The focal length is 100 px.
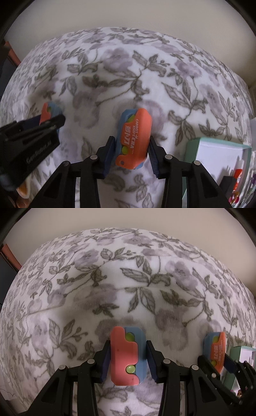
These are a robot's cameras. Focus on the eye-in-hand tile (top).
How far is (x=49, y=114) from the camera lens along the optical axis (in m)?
0.12

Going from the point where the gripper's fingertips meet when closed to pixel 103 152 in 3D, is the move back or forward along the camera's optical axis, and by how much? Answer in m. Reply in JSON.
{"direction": "back", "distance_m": 0.042}

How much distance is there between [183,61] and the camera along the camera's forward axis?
0.590ft

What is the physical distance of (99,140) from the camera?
127mm

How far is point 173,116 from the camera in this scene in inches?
5.45

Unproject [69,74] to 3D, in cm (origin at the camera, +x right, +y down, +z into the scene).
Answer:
(-12.6, -8.0, 16.7)

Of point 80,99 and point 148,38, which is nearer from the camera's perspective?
point 80,99

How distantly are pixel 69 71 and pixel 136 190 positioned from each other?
24.8 cm

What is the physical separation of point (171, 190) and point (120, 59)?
0.671ft

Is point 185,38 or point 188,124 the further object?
point 185,38

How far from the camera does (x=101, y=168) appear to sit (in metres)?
0.07

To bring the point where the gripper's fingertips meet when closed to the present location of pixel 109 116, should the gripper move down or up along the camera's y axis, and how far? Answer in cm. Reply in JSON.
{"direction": "up", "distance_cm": 3.1}

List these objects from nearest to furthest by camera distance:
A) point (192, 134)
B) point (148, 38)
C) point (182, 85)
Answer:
point (192, 134) < point (182, 85) < point (148, 38)

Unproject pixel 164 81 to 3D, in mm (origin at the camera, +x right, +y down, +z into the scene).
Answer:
(61, -55, 158)

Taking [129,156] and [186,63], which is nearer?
[129,156]

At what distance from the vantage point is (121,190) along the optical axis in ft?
0.34

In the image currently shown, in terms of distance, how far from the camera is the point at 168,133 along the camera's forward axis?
0.13 meters

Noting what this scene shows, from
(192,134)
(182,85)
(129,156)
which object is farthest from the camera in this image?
(182,85)

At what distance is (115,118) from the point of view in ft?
0.45

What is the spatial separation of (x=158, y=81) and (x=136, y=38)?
0.15 meters

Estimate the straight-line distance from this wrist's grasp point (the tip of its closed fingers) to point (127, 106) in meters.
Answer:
0.05

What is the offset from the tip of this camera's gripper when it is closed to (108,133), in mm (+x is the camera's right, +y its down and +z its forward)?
(-29, -8, 1)

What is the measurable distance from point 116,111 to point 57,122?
3.48 inches

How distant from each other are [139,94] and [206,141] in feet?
0.41

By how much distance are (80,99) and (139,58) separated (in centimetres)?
13.6

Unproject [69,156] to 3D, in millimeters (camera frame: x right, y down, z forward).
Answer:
(-91, 65, 117)

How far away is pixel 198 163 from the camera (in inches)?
2.41
